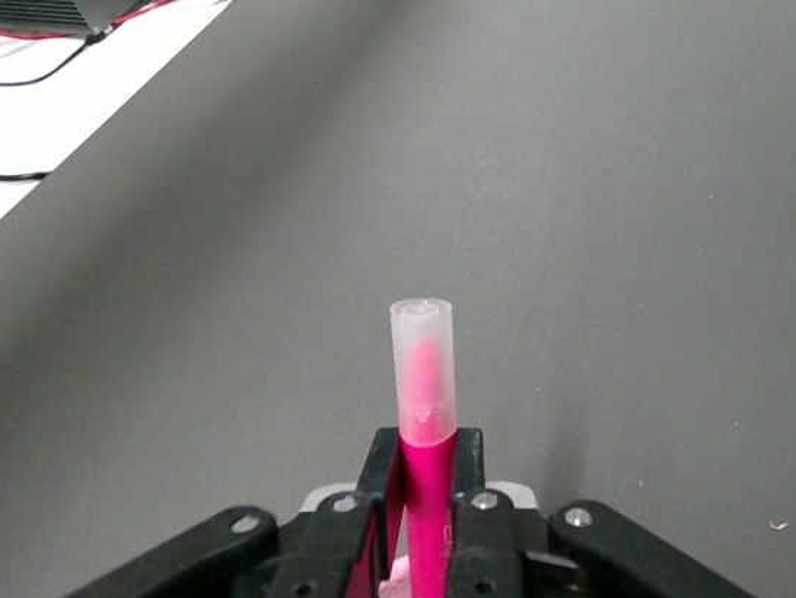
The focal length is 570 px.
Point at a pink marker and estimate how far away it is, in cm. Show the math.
Pixel: (422, 323)
Edges: (404, 459), (452, 457)
Span in pixels = √((452 − 404)² + (459 − 457)²) = 48 px
Physical span ≈ 1.2 cm
Distance = focal length × physical span ÷ span in pixels = 570 × 1.2 ÷ 48 = 14.2 cm
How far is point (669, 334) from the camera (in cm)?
32.0
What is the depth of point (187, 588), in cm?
9.5
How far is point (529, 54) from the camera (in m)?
0.524
